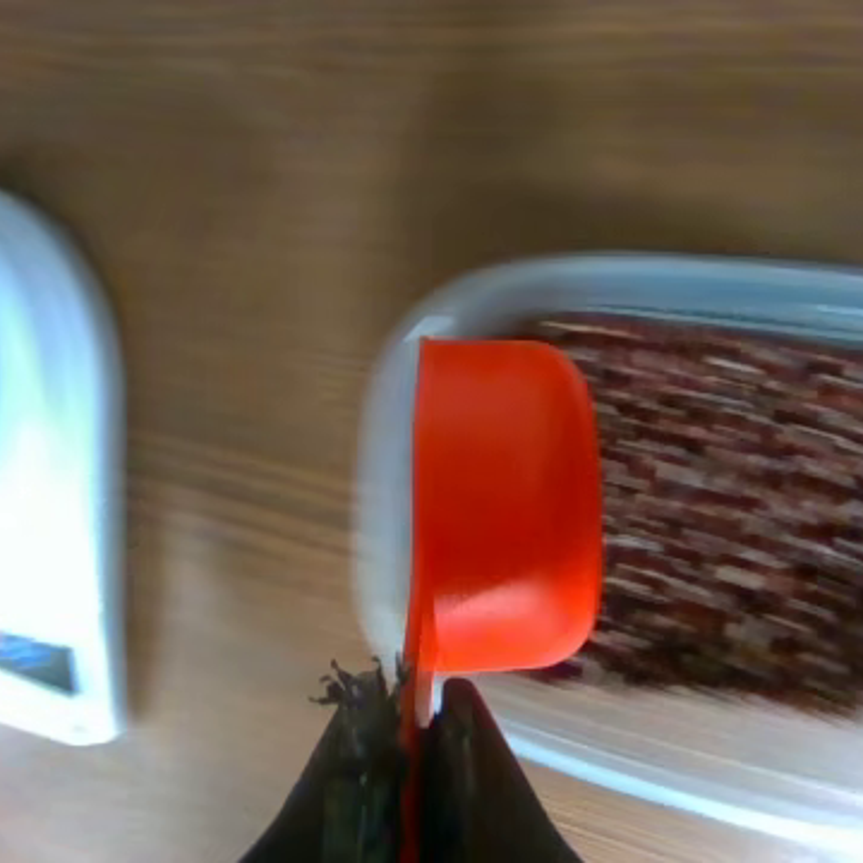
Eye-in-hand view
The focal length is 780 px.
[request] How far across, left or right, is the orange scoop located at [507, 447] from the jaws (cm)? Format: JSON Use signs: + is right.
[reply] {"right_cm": 1.1}
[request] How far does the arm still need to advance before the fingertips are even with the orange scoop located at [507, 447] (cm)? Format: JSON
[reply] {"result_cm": 2.6}
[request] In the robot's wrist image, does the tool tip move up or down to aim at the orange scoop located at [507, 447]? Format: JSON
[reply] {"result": "up"}
